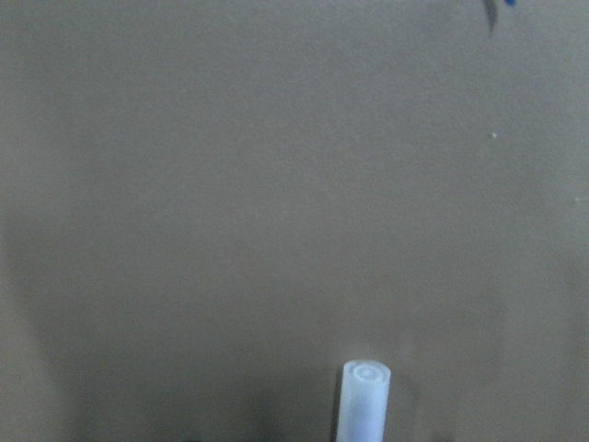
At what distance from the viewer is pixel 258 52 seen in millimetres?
127

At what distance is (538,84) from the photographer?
13.1cm

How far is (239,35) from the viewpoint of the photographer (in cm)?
12.6

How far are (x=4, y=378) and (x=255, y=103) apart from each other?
0.413 ft

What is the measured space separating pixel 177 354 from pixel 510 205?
0.121 meters

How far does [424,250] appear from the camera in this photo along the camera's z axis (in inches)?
5.53

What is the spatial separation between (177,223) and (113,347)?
0.049 metres

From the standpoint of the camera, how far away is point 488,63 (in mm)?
130

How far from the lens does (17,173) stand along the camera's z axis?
0.132 meters

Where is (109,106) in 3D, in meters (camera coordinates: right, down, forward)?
(-0.056, -0.034, 0.129)

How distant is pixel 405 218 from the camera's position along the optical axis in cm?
13.8

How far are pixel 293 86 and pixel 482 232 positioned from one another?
0.254ft

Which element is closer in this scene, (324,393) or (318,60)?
(318,60)

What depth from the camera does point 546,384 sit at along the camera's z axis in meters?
0.151

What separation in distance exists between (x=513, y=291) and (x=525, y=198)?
3.2 cm

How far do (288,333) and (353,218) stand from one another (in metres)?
0.045

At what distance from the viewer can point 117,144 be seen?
0.131m

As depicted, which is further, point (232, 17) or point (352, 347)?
point (352, 347)

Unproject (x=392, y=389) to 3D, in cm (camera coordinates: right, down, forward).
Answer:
(3.4, 6.0, 15.0)

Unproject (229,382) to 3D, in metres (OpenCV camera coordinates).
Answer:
(-0.023, 0.056, 0.147)
